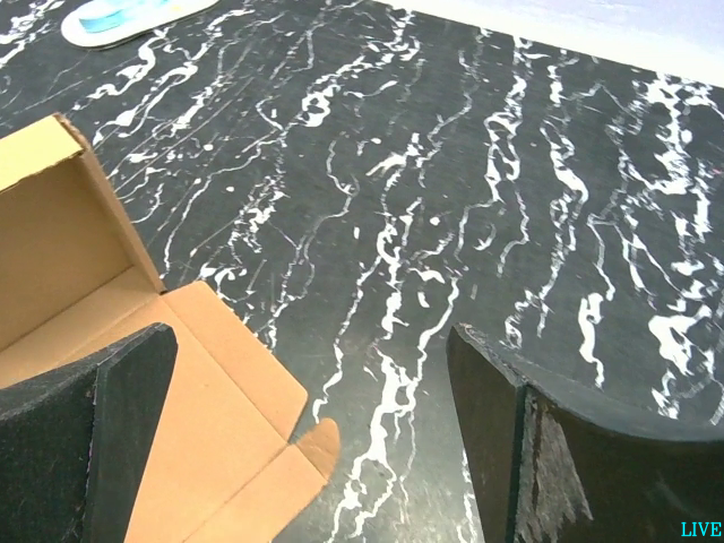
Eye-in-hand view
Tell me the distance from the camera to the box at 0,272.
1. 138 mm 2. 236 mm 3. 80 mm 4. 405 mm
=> 2
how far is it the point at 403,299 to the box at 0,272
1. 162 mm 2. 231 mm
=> 2
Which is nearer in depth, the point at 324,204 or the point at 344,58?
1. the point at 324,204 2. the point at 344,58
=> 1
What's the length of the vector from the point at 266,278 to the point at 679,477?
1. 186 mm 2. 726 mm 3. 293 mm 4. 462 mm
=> 3
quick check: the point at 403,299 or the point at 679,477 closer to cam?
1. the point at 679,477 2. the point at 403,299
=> 1
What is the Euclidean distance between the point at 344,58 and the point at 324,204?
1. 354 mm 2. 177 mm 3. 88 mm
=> 2
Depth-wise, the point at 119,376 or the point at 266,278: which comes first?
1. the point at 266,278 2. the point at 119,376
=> 2
